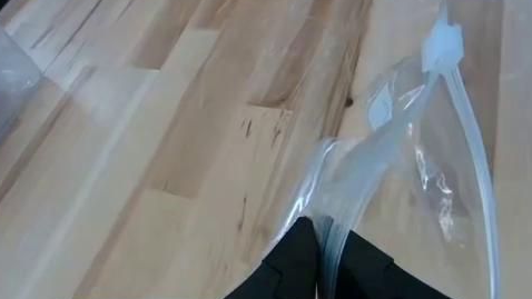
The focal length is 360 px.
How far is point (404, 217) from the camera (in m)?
0.211
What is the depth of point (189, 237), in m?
0.234
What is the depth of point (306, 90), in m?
0.276
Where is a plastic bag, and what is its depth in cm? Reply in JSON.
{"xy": [396, 185], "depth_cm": 22.2}
